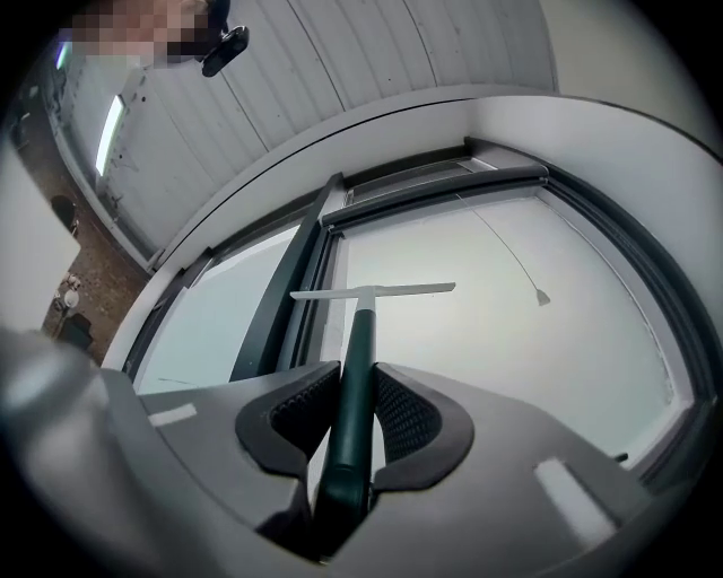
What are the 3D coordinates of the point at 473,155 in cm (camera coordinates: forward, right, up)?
(80.3, 68.7, 79.6)

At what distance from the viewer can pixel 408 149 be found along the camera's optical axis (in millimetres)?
919

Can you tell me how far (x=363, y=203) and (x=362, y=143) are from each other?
29.19 inches

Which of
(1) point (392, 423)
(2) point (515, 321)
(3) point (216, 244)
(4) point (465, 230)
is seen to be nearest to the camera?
(1) point (392, 423)

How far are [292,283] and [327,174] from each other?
1.02m

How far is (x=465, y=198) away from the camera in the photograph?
0.46 m

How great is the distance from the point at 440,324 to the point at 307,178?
1.25 metres

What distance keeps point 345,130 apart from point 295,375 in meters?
1.27

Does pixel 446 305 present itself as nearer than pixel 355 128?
Yes

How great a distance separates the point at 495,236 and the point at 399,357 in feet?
1.32

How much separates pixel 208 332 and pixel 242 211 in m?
1.15

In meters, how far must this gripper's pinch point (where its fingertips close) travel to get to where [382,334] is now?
0.24

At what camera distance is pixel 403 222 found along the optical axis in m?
0.55

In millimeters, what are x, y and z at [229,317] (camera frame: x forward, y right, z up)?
(550, -504, -130)

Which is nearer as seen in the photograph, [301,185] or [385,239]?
[385,239]

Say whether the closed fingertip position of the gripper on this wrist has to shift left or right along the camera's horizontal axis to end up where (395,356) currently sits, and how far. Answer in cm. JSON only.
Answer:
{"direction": "right", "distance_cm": 6.7}

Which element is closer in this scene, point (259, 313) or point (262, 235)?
point (259, 313)

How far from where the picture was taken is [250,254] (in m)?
0.91

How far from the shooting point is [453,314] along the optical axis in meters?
0.31

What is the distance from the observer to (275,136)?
1.03 m

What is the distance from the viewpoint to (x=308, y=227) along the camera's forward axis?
540 millimetres

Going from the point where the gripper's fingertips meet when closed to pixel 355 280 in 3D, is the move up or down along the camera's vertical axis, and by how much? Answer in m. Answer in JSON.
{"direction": "up", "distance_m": 0.061}

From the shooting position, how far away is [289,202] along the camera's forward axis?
119.9 cm

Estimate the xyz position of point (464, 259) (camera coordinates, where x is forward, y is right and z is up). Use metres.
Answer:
(0.379, 0.248, 0.060)

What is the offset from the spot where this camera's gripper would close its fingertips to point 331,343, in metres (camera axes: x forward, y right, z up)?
(0.249, -0.061, -0.077)

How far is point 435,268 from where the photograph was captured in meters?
0.40

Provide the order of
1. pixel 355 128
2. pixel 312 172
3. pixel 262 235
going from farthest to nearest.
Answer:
pixel 262 235, pixel 312 172, pixel 355 128
